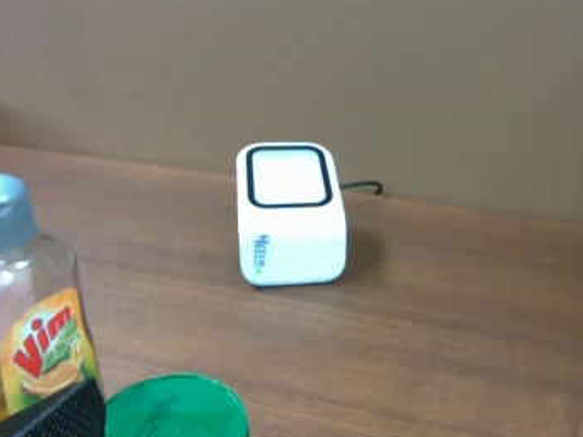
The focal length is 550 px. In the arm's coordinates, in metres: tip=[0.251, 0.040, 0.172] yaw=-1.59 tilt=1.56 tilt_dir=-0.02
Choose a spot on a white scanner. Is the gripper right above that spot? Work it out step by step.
White scanner: at (292, 213)
Spot straight below the gripper: below the image
Gap right in the image ≈ -0.057 m
Gap up in the image ≈ 0.332 m
Image right, in the arm's axes = (cos(yaw), sin(yaw)) = (cos(-1.59), sin(-1.59)) = (-0.019, -1.000)
Image up, in the arm's axes = (-sin(yaw), cos(yaw)) = (1.000, -0.019)
Move = gap right * image right + gap up * image up = -0.057 * (-0.019, -1.000) + 0.332 * (1.000, -0.019) = (0.333, 0.051) m
Goal = tip + move = (0.251, 0.040) + (0.333, 0.051) = (0.584, 0.091) m
Length of the move = sqrt(0.333^2 + 0.051^2) = 0.337 m
Lined up (within 0.02 m)? 0.337 >= 0.02, so no
